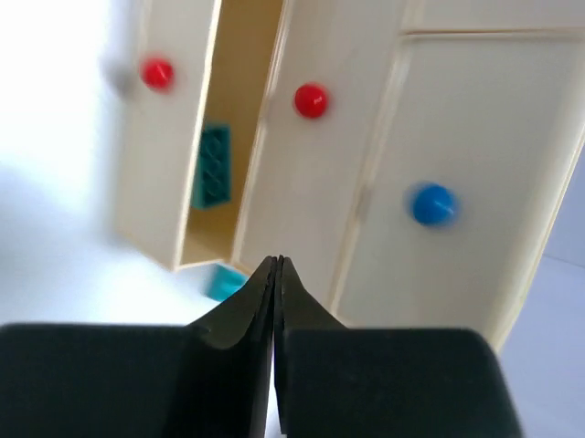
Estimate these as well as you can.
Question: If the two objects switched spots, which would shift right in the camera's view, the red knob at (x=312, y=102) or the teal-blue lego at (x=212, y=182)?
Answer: the teal-blue lego

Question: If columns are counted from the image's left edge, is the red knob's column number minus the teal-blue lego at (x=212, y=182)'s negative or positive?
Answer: positive

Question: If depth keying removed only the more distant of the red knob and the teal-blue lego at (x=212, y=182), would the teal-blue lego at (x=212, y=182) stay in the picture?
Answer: no

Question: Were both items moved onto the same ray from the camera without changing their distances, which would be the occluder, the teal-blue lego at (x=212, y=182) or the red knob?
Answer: the red knob

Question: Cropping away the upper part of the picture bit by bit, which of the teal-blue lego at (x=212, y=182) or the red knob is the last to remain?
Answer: the teal-blue lego

